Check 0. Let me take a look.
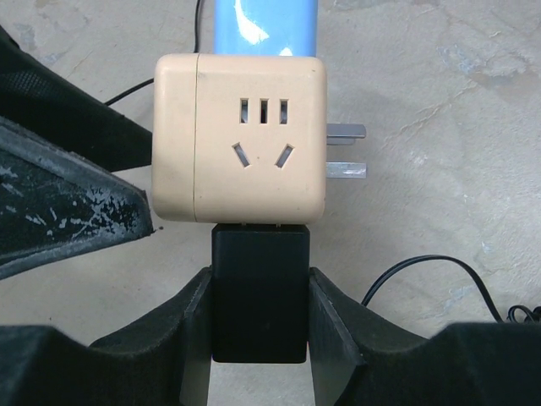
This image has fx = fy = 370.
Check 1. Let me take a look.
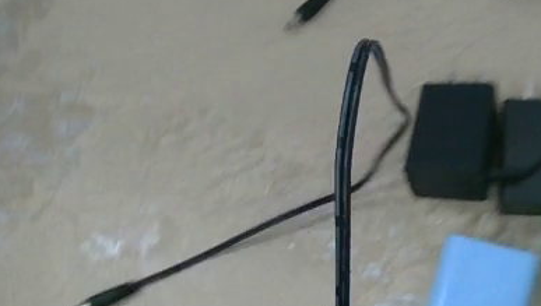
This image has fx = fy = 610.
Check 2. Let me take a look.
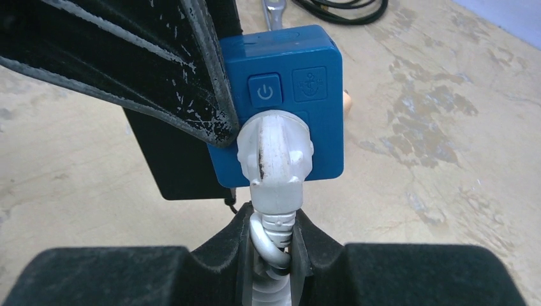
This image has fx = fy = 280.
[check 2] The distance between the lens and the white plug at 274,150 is 10.0 cm.
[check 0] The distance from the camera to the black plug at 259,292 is 12.4 cm.
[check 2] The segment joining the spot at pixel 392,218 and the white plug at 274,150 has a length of 23.0 cm.
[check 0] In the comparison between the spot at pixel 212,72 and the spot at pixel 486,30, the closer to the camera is the spot at pixel 212,72.
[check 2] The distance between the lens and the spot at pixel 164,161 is 14.6 cm.
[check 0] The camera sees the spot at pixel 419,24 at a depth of 22.2 cm.
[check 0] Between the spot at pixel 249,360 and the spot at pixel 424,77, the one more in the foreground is the spot at pixel 249,360.
